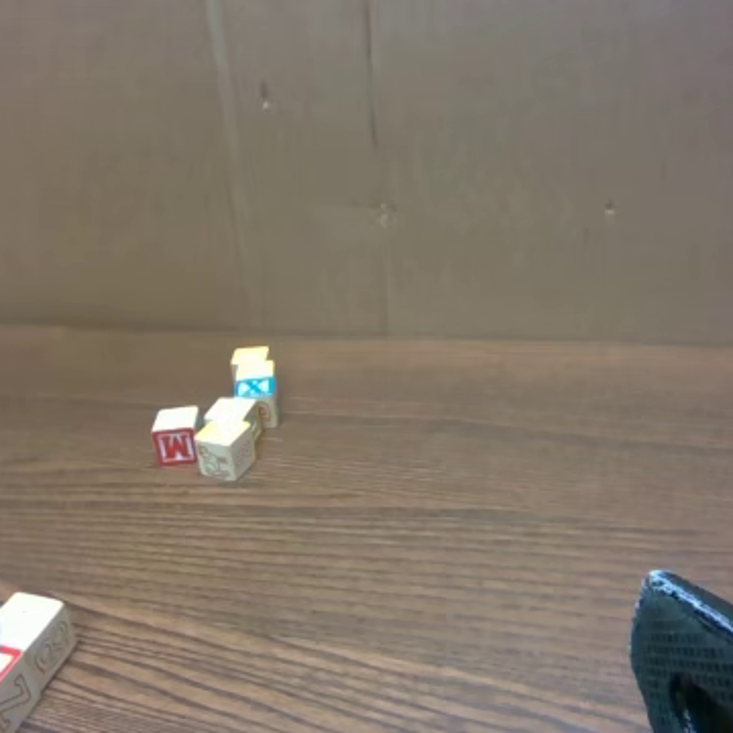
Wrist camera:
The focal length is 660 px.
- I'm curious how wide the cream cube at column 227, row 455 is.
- 1.5 in
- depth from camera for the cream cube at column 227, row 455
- Somewhere near 17.5 in.
